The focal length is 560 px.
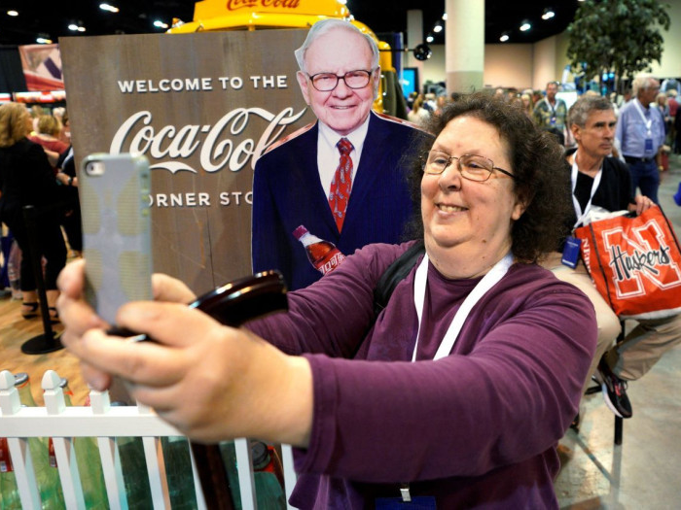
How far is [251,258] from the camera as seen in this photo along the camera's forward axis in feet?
7.41

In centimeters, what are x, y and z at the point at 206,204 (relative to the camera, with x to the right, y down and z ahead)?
(-54, -21, 227)

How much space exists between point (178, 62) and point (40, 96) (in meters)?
12.2

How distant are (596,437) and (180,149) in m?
2.56

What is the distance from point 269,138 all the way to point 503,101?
3.80 ft

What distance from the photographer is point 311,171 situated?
2.03 meters

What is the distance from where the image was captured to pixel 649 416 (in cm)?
315

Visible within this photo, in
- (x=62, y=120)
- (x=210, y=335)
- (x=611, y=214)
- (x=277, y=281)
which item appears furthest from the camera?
(x=62, y=120)

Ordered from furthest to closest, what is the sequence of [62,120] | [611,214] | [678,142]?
[678,142], [62,120], [611,214]

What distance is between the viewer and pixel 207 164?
222cm

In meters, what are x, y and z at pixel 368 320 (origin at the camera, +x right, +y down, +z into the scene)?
(0.06, 0.15, 1.26)

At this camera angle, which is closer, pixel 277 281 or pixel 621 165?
pixel 277 281

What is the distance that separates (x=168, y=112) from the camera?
2185 mm

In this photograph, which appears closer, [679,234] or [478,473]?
[478,473]

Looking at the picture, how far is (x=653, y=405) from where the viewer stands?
3.26 meters

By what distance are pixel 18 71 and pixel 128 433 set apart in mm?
15873

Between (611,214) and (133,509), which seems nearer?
(133,509)

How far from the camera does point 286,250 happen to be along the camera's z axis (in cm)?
209

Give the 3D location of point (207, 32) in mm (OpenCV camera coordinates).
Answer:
(-502, -843, 2112)

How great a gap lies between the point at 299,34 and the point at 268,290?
5.60ft

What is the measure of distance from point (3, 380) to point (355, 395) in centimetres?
134

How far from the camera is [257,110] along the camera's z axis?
7.09 ft

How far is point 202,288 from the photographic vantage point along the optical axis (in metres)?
2.36
